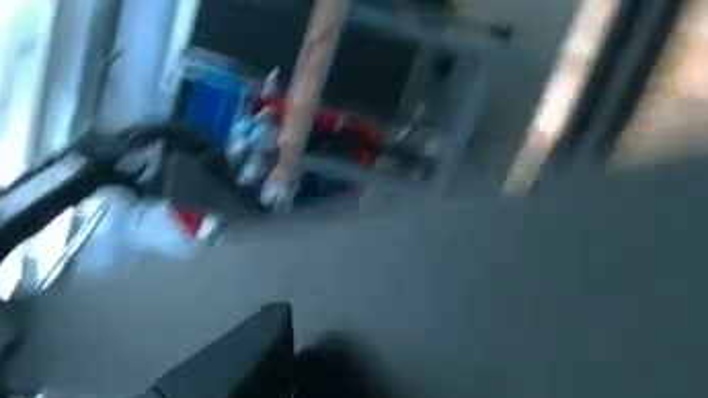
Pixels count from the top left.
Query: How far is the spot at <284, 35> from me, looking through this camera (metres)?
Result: About 4.124 m from the camera.
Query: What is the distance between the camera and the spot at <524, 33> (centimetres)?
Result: Looks like 312.3 cm.
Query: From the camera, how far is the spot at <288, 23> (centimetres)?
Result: Roughly 411.4 cm.
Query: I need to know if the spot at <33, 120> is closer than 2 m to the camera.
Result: Nope.
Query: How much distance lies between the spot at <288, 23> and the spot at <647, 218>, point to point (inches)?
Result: Around 165.4 in, point to point.
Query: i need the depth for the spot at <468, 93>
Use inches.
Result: It's 100.0 in away.
